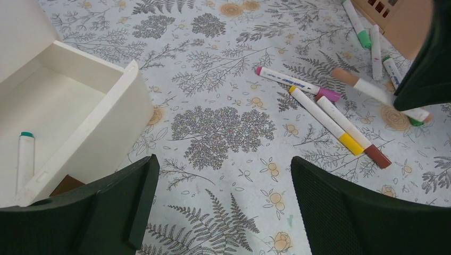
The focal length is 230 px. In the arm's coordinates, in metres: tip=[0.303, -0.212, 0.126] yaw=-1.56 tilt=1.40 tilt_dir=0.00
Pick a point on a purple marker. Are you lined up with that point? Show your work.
Purple marker: at (265, 73)
Going straight down, the gripper lands at: (217, 199)
Offset right in the picture ≈ 0.065 m
Offset up in the picture ≈ 0.176 m
Picture right, in the arm's axes = (cos(yaw), sin(yaw)) = (cos(-1.56), sin(-1.56)) = (0.011, -1.000)
Picture up, in the arm's axes = (-sin(yaw), cos(yaw)) = (1.000, 0.011)
Move = offset right · picture right + offset up · picture up = 0.065 · (0.011, -1.000) + 0.176 · (1.000, 0.011) = (0.177, -0.063) m
New position = tip + move = (0.303, -0.212) + (0.177, -0.063) = (0.480, -0.275) m
Length of the move = √(0.177² + (-0.063)²) = 0.188 m
Lined up (within 0.02 m)? 0.188 ≥ 0.02, so no
